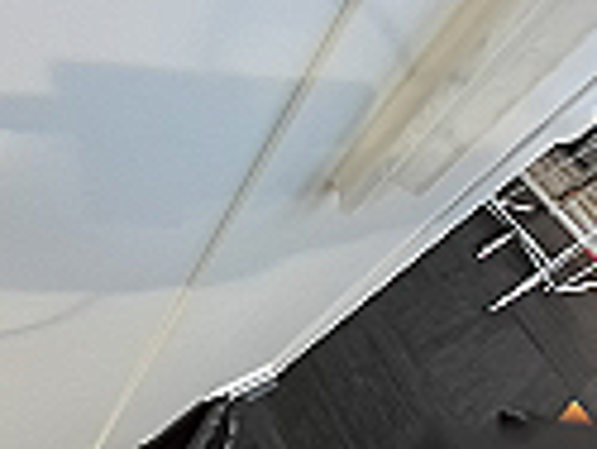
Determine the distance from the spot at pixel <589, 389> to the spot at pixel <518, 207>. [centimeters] 96.1
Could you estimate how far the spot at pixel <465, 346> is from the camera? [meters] 1.543
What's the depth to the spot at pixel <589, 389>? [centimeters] 168.7
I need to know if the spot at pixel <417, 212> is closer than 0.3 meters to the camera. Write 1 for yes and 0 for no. 0
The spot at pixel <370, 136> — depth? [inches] 10.2
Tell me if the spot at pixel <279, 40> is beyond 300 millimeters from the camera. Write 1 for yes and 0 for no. 0
